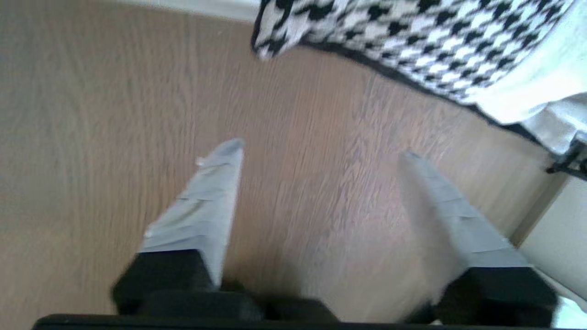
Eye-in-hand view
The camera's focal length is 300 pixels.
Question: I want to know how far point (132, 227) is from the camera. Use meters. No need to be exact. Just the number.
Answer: 0.35

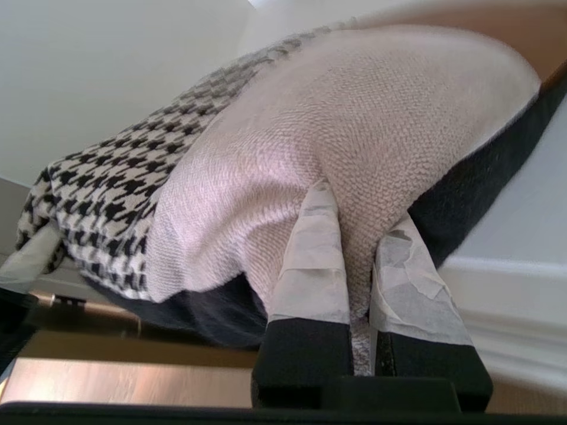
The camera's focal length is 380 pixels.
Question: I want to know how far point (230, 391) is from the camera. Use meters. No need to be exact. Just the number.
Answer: 1.18

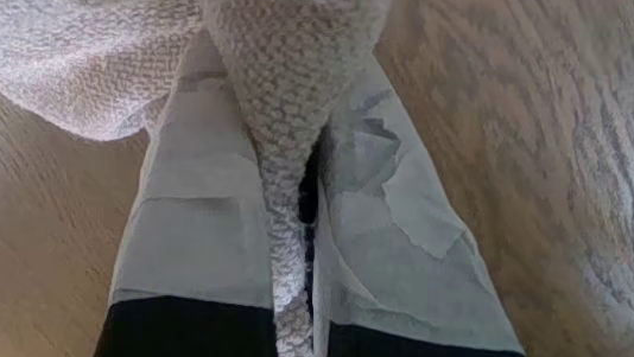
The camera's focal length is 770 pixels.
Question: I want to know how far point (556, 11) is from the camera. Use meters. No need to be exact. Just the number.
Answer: 0.34

